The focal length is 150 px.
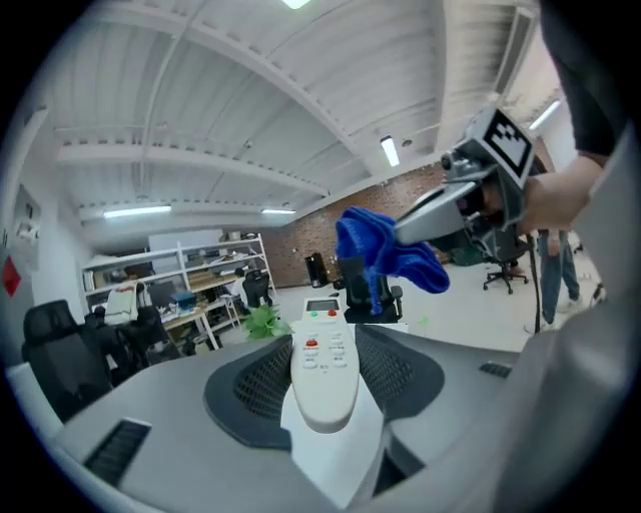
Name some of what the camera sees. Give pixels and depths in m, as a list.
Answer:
- white plastic remote control [323, 345]: 0.098 m

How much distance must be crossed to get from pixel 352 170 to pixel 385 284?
331.5 cm

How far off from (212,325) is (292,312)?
1688 millimetres

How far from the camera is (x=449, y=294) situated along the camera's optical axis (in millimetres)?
1937

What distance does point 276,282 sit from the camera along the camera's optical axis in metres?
5.881

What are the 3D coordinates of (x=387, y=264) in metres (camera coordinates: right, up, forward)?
(0.065, -0.011, 0.144)

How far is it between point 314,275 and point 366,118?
410.2cm

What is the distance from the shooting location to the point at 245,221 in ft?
13.296

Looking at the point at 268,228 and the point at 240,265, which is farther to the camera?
the point at 268,228

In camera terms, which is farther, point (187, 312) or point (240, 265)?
point (240, 265)

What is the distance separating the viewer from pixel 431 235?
0.126m

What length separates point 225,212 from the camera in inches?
140.23

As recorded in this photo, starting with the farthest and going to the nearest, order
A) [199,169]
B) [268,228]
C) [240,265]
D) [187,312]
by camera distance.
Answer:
[268,228] → [240,265] → [199,169] → [187,312]

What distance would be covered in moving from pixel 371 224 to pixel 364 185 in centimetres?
438.1

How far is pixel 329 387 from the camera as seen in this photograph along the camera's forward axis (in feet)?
0.232

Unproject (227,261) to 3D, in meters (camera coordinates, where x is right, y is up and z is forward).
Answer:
(-2.030, -0.177, 2.948)

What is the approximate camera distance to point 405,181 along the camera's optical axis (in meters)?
3.463

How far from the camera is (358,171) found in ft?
12.242
